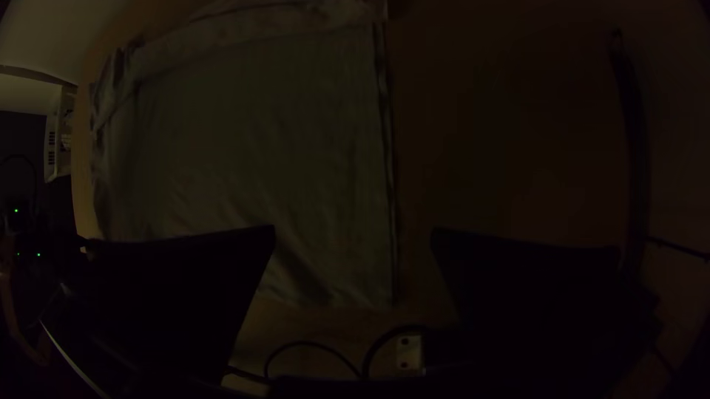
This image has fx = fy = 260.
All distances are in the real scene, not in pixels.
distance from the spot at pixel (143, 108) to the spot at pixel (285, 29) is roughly 0.269 m
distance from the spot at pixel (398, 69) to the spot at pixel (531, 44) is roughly 0.152 m
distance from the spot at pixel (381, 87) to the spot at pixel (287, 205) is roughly 0.144 m
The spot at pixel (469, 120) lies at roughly 0.211 m from the camera.
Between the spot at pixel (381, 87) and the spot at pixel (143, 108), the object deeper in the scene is the spot at pixel (143, 108).
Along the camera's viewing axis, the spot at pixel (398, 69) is 0.223 m out.
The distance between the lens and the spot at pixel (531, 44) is 0.195 m.
